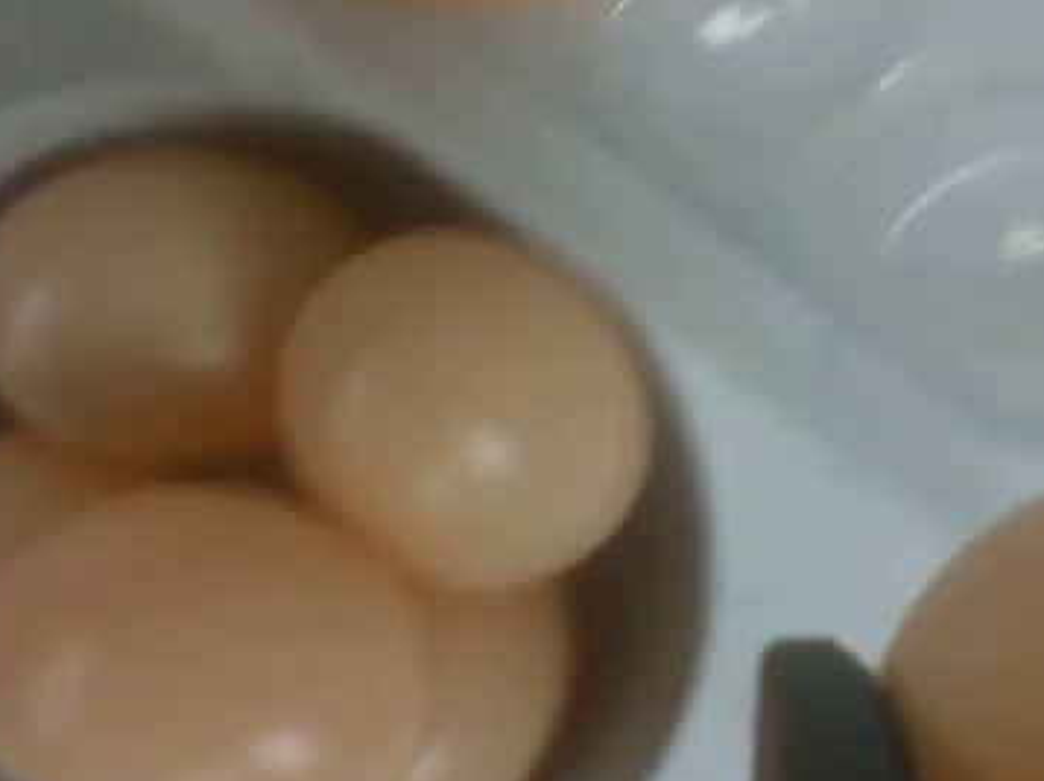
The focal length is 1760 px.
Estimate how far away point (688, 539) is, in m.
0.240
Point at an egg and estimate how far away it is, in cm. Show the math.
Pixel: (466, 405)
Opposite edges: (314, 293), (621, 523)
Size in pixels = √((621 - 314)² + (523 - 293)²) = 384 px
Actual size ≈ 4.7 cm
Distance = focal length · actual size / size in pixels = 1760 · 4.7 / 384 = 21.5 cm
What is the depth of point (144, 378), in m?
0.217
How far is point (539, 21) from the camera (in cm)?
23.6
